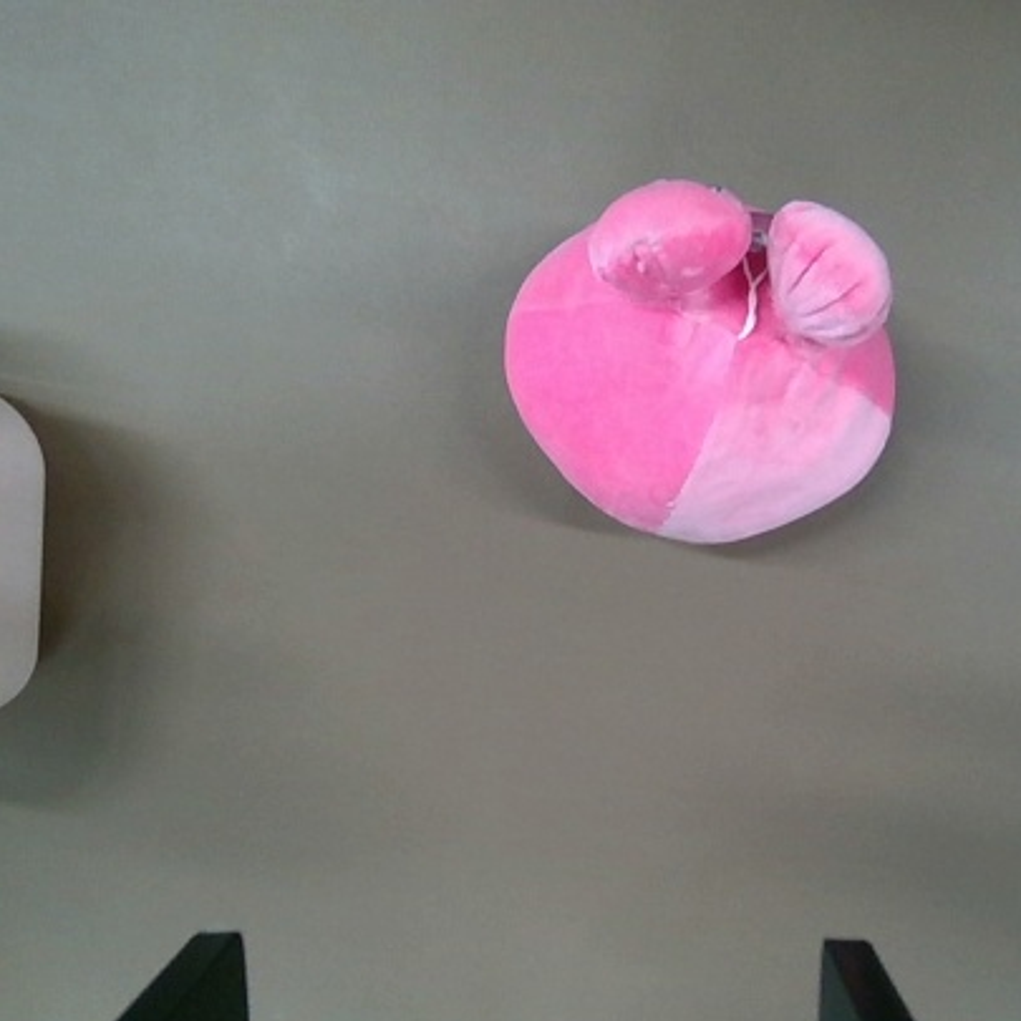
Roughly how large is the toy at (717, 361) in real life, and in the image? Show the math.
True span: about 17.6 cm
Edge pixels: (505, 361), (891, 361)
Span in pixels = 891 - 505 = 386 px
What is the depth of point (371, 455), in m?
0.555
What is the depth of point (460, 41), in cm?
50.8
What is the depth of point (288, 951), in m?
0.624
